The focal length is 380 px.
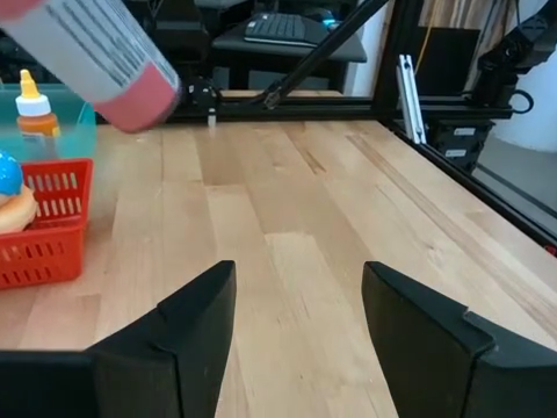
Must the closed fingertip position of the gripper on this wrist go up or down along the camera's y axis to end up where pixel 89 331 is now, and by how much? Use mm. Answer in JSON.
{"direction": "down", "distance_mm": 65}

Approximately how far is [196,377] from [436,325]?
45mm

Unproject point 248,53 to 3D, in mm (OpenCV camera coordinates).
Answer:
(-68, -351, 851)

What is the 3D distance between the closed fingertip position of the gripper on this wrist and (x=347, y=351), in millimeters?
176

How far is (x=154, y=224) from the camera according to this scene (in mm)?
363

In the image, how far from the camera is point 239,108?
611mm

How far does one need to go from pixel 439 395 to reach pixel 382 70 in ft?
2.142

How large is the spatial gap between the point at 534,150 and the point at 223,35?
3042mm

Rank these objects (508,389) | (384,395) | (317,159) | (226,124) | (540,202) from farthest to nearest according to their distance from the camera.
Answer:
(540,202)
(226,124)
(317,159)
(384,395)
(508,389)

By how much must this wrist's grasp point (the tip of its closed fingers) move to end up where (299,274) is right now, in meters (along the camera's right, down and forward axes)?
(0.012, 0.036, 0.213)

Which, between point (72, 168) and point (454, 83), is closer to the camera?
point (72, 168)

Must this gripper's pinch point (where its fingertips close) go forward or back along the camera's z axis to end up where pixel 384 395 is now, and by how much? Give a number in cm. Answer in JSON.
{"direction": "forward", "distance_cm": 12.6}

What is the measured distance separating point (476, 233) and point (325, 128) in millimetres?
306

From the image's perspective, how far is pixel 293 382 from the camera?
0.777 feet

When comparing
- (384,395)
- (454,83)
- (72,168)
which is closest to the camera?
(384,395)

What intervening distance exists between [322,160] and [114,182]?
26.8 cm

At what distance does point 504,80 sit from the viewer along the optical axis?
0.724 m

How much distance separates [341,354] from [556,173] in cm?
311.2

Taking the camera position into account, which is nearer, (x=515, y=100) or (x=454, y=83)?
(x=515, y=100)

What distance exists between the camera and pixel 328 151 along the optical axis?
1.803 ft

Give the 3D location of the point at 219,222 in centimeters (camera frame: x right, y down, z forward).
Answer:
(-5.9, 1.3, 37.5)

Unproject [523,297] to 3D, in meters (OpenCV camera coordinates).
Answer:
(0.209, 0.076, 0.326)

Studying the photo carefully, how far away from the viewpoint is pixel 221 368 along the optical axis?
0.087m

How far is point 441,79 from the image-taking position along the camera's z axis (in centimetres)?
341.0

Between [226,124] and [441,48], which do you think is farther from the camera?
[441,48]

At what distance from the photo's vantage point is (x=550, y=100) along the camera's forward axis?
2846 mm

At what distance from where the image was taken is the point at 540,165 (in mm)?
2793
